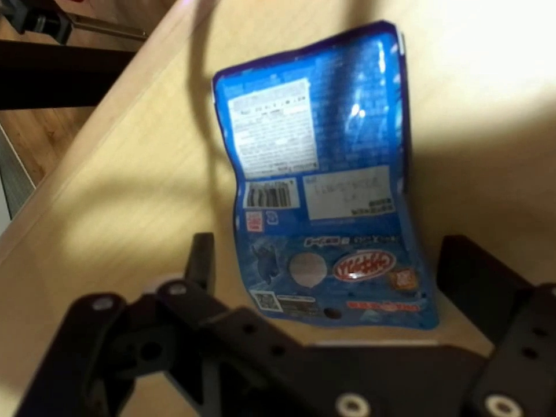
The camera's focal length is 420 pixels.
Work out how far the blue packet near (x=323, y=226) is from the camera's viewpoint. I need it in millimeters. 173 mm
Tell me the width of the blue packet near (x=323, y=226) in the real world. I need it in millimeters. 74 mm
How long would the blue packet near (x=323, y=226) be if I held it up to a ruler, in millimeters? 116 mm
